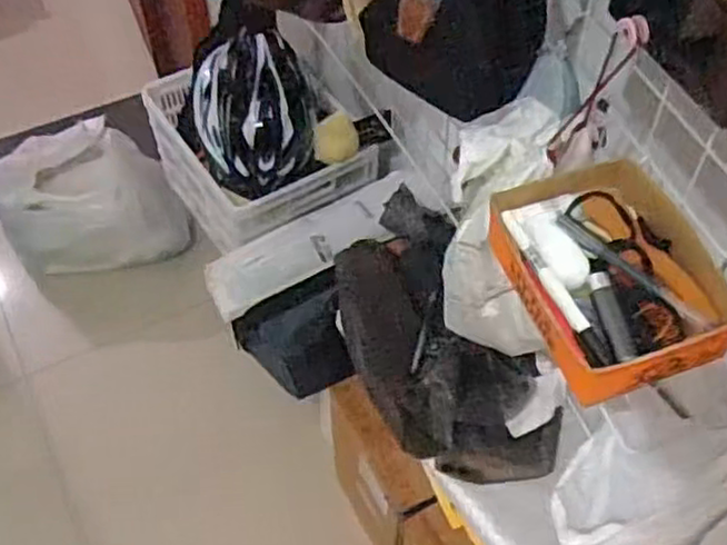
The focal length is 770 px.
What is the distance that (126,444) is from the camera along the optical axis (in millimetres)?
1691

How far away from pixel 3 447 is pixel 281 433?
66.0cm

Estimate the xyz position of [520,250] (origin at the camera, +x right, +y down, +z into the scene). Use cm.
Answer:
(12.3, -1.7, 60.3)

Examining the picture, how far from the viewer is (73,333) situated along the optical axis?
178.7cm

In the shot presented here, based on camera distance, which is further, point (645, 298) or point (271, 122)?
point (271, 122)

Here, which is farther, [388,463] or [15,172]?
[15,172]

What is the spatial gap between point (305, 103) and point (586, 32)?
29.31 inches

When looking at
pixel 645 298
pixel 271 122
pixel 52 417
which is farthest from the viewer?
pixel 52 417

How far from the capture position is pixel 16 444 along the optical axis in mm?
1833

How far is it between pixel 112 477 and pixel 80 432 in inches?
4.79

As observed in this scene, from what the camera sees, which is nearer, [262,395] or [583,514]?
[583,514]

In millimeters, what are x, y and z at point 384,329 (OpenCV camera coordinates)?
(27, 75, 1008)

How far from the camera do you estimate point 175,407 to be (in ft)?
5.851

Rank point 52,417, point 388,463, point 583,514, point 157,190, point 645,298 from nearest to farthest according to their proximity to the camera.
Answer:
point 645,298 → point 583,514 → point 388,463 → point 52,417 → point 157,190

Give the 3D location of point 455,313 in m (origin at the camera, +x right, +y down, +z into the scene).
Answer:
(0.099, 0.044, 0.838)

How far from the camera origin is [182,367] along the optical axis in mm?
1816

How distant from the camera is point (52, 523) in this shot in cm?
185.4

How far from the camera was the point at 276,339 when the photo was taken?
4.270ft

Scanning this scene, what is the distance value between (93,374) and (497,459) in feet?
3.636

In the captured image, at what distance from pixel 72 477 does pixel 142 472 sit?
142mm

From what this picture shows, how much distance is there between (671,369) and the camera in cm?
56.5

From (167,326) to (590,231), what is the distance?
1.394 meters

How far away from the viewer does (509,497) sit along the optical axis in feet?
2.891
